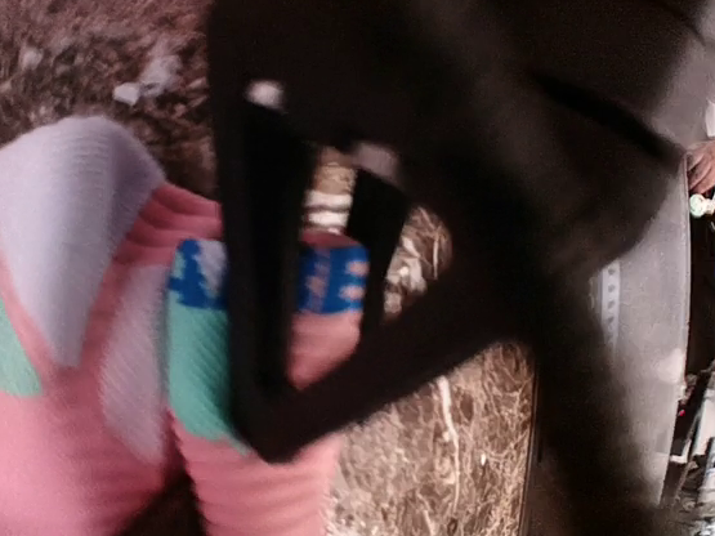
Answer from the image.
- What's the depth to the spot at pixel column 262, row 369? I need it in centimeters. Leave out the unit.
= 7.1
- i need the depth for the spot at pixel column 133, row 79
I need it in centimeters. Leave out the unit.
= 8.5
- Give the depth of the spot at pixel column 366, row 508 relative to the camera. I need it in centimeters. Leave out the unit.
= 13.2
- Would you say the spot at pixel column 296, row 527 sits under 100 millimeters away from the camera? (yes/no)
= Yes.
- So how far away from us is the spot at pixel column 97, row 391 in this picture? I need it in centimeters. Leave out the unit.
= 7.0
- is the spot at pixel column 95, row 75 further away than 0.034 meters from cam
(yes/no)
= Yes.
